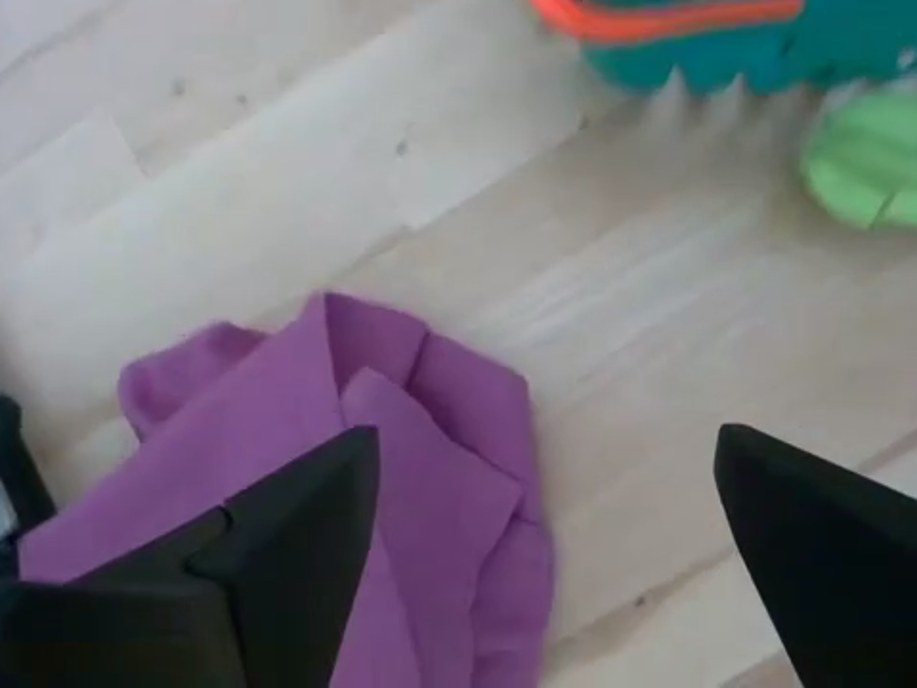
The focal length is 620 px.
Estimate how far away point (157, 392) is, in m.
0.247
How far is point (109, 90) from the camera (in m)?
0.305
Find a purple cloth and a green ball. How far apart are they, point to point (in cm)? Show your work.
Purple cloth: at (237, 398), depth: about 21.4 cm
Green ball: at (896, 165), depth: about 22.8 cm
Gap in the image plane: about 25.3 cm
Depth gap = 22.8 - 21.4 = 1.4 cm
Straight-line distance = sqrt(gap in the image plane^2 + depth gap^2) = sqrt(25.3^2 + 1.4^2) = 25.3 cm
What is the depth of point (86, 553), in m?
0.207
